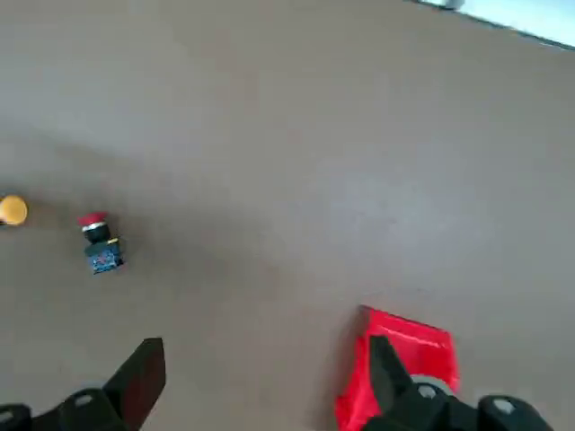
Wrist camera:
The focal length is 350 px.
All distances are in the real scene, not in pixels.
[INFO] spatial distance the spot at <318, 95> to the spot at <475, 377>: 0.45 m
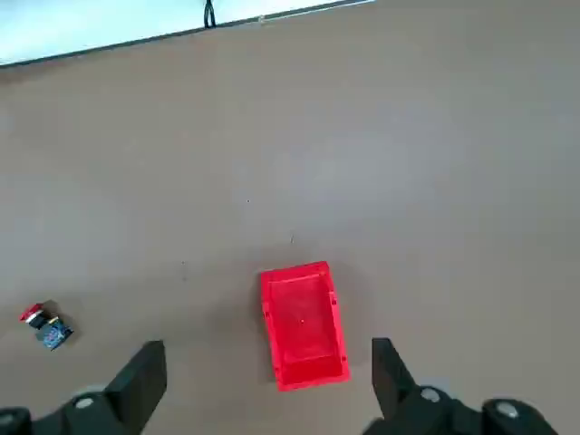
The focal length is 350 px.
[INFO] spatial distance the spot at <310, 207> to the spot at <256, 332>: 0.24 m
